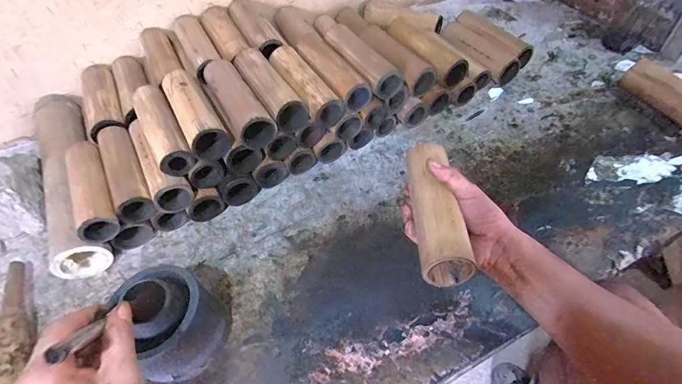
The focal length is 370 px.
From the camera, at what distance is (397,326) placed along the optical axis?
47.3 cm

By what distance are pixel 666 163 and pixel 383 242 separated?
47.7 cm

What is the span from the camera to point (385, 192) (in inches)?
23.79

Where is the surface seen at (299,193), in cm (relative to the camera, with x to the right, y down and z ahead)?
(-6.8, 0.2, 61.9)

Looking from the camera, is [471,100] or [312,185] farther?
[471,100]

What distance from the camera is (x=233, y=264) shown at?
550 mm

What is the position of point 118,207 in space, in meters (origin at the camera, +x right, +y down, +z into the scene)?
(-0.308, 0.021, 0.527)

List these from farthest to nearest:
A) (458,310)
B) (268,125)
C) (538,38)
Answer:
(538,38) > (268,125) > (458,310)

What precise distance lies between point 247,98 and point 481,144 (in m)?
0.40

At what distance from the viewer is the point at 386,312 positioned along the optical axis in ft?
1.60

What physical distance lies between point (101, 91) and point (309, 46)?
0.37 metres

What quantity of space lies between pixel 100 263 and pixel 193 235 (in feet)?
0.44

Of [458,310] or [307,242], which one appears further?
[307,242]

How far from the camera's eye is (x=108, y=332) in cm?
30.6

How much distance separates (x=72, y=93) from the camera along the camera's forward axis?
2.399 feet

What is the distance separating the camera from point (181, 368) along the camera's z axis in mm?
425

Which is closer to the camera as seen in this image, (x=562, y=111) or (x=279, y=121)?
(x=279, y=121)

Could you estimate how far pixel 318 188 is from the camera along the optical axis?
2.038 ft

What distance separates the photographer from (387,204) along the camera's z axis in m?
0.59

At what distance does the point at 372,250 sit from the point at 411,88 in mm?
289

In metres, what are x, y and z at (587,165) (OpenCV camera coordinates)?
(0.400, -0.043, 0.593)

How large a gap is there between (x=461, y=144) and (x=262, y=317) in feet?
1.41

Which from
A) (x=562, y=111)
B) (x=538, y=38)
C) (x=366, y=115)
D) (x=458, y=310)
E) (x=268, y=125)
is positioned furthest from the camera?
(x=538, y=38)
